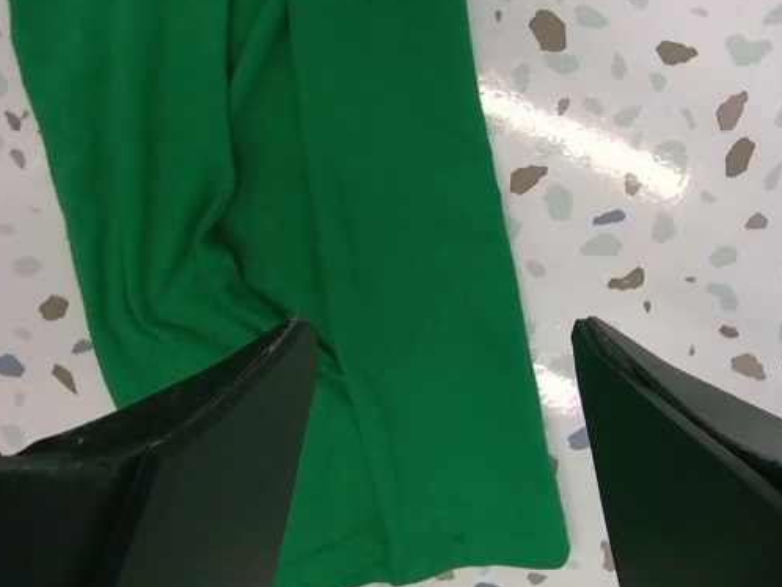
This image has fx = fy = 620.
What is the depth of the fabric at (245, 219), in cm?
30.3
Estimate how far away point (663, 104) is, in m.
0.30
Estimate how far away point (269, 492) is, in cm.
11.1
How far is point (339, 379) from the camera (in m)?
0.32
